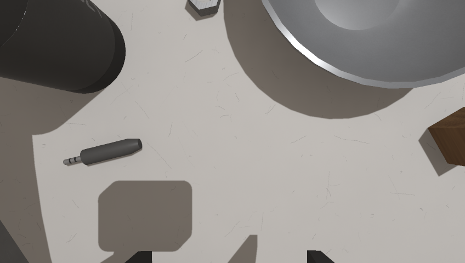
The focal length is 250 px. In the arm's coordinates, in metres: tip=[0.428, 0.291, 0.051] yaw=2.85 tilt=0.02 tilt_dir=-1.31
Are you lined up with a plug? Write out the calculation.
Plug: at (106, 152)
Where the gripper would land: (230, 206)
Error right in the picture ≈ -0.078 m
Error up in the picture ≈ 0.037 m
Picture right, in the arm's axes = (cos(yaw), sin(yaw)) = (cos(2.85), sin(2.85)) = (-0.958, 0.287)
Picture up, in the arm's axes = (-sin(yaw), cos(yaw)) = (-0.287, -0.958)
Move = error right × picture right + error up × picture up = -0.078 × (-0.958, 0.287) + 0.037 × (-0.287, -0.958) = (0.064, -0.058) m
Target = tip + move = (0.428, 0.291) + (0.064, -0.058) = (0.492, 0.233) m
Distance to move = √(0.064² + (-0.058)²) = 0.086 m
Lined up (within 0.02 m)? 0.086 ≥ 0.02, so no
